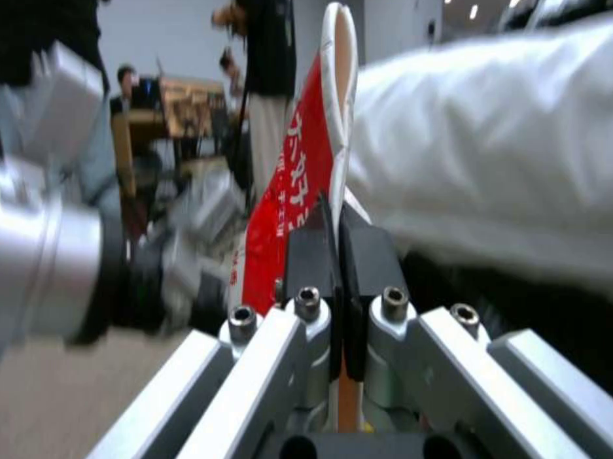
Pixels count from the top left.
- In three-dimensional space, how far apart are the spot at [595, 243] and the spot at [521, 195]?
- 0.072 m
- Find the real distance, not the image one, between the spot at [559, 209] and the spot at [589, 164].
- 0.040 m
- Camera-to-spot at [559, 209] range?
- 0.327 m
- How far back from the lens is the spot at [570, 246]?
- 0.329 m
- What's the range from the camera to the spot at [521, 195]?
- 0.348 m
